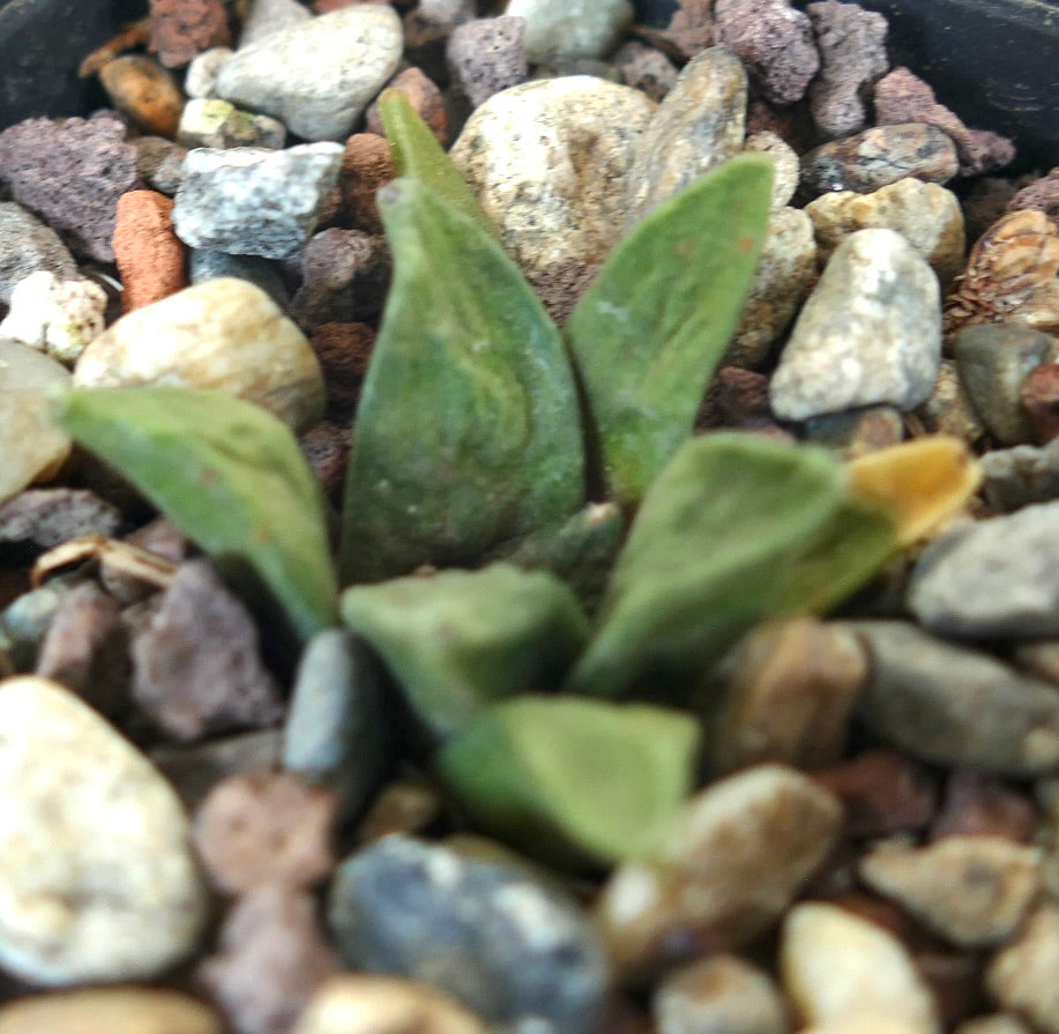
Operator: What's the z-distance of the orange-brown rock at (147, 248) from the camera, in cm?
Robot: ~9.0 centimetres
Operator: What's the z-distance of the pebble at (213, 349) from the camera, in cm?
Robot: ~7.8 centimetres
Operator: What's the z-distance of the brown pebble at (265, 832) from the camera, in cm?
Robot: ~6.4 centimetres
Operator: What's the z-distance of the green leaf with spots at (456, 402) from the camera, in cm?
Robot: ~7.4 centimetres
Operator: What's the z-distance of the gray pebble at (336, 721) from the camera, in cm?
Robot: ~6.5 centimetres
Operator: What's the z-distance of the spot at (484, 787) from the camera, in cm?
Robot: ~6.5 centimetres
